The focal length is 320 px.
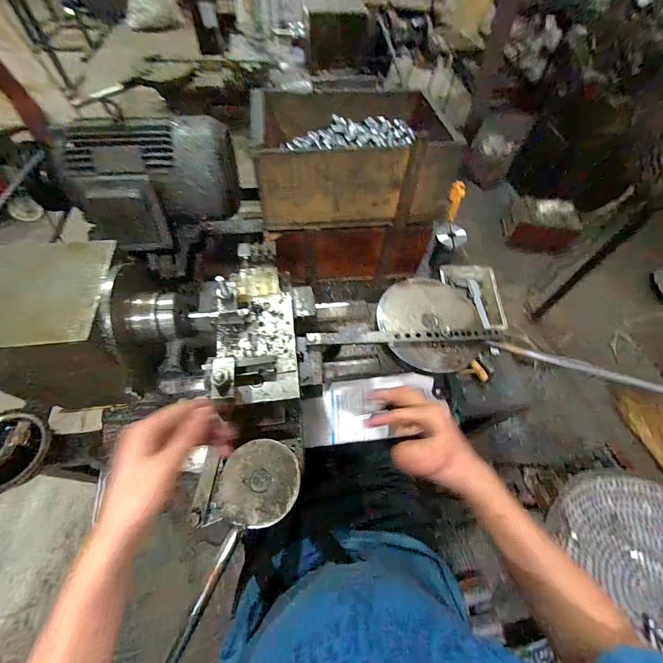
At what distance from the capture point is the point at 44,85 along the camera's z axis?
2.165 feet

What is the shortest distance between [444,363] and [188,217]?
574 millimetres

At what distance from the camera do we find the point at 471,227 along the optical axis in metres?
2.255

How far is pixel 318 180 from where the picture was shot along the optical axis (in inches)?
22.11

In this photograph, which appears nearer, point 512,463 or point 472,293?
point 512,463

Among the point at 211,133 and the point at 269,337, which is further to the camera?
the point at 211,133

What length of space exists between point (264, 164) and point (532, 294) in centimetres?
167.6

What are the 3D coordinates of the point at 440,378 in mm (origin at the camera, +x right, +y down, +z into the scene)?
(221, 95, 643)

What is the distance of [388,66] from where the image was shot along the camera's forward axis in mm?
1053

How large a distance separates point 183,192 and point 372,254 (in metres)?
0.406

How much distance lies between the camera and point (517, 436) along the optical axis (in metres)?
0.666

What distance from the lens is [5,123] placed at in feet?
2.306

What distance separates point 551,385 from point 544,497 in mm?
991

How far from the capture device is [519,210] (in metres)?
1.899

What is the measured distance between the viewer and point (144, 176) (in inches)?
22.53

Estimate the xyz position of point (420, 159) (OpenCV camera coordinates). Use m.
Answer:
(0.151, -0.290, 0.536)

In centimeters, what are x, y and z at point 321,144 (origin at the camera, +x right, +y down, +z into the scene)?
(-1.9, -36.3, 61.8)

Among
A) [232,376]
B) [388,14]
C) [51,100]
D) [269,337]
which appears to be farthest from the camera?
[388,14]

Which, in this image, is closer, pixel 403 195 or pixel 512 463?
pixel 403 195

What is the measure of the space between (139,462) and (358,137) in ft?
2.056

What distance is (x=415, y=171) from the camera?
553 millimetres

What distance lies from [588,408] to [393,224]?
4.441ft

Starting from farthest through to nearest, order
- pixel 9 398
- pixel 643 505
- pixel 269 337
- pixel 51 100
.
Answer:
pixel 51 100 → pixel 643 505 → pixel 9 398 → pixel 269 337
